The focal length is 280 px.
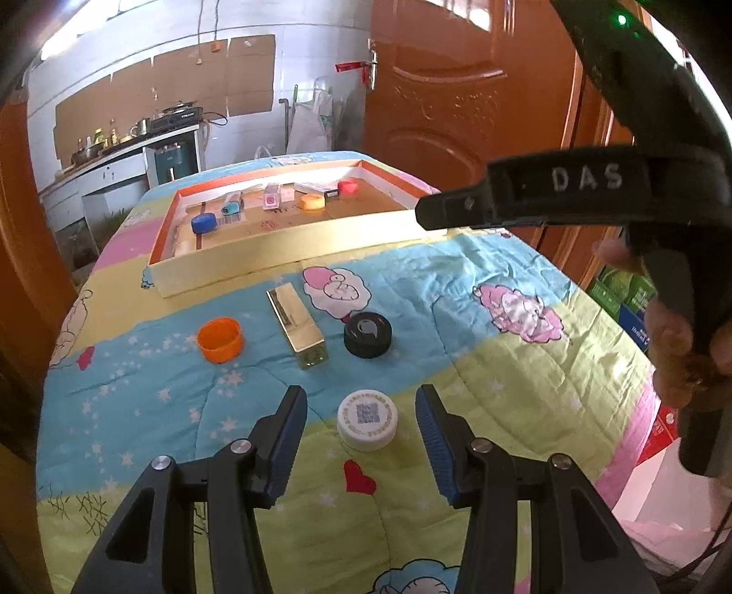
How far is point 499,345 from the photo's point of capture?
0.180 meters

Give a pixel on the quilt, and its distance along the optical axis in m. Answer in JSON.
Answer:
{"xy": [480, 357], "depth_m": 0.172}

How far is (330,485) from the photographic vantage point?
113 millimetres

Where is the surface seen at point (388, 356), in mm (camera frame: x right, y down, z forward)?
(15, 23, 170)

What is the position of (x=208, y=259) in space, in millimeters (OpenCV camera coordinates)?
(-122, -47, 194)

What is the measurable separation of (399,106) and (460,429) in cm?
101.3

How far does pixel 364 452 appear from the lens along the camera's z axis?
0.417ft

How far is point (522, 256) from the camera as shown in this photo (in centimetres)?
28.7

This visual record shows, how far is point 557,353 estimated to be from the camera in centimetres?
17.9

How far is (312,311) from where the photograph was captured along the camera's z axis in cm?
19.1

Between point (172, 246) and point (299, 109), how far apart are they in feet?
5.208

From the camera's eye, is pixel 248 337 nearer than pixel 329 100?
Yes

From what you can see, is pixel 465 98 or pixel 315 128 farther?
pixel 315 128

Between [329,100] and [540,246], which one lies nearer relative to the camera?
[540,246]

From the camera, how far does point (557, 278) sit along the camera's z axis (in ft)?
0.859

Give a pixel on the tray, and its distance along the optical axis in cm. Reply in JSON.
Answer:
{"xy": [238, 267], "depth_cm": 21.3}

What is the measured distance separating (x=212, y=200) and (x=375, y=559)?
0.444m

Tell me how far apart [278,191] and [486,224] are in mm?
282

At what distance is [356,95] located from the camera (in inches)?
50.24
